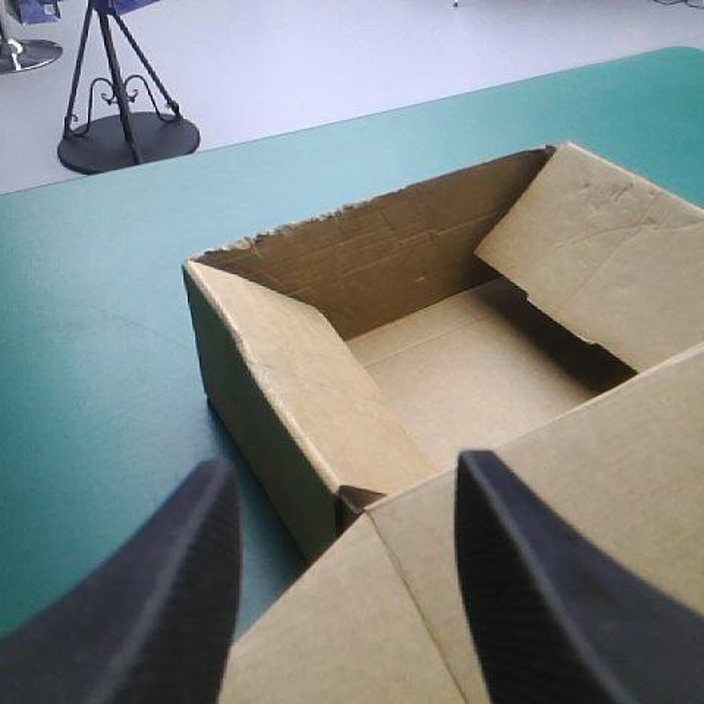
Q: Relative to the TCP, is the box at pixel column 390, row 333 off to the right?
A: yes
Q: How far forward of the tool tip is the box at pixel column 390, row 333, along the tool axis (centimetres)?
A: 36.6
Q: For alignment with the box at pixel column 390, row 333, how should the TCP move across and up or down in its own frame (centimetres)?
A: right by 3.9, down by 11.8
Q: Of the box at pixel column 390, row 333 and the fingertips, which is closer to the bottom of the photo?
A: the fingertips
